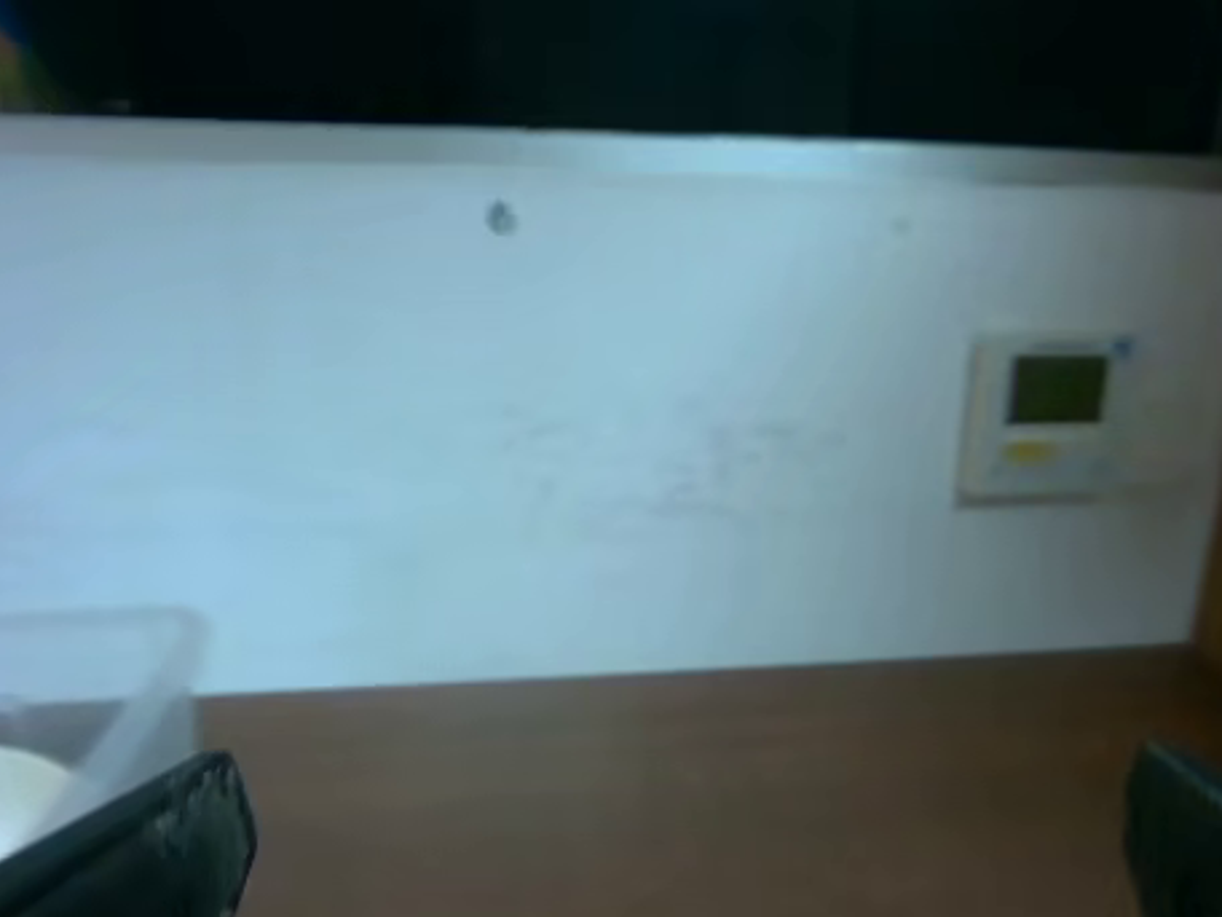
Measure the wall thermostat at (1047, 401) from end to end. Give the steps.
Actual span ≈ 12.7 cm
Edges: (1047, 336), (1047, 497)
Apparent span = 497 - 336 = 161 px
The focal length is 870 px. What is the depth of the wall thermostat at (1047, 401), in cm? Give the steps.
Distance = focal length · actual span / apparent span = 870 · 12.7 / 161 = 68.6 cm
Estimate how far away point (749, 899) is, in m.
0.44
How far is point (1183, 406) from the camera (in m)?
0.69
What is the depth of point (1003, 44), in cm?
63.3
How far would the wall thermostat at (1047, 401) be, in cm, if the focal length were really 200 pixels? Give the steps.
Distance = focal length · actual span / apparent span = 200 · 12.7 / 161 = 15.8 cm
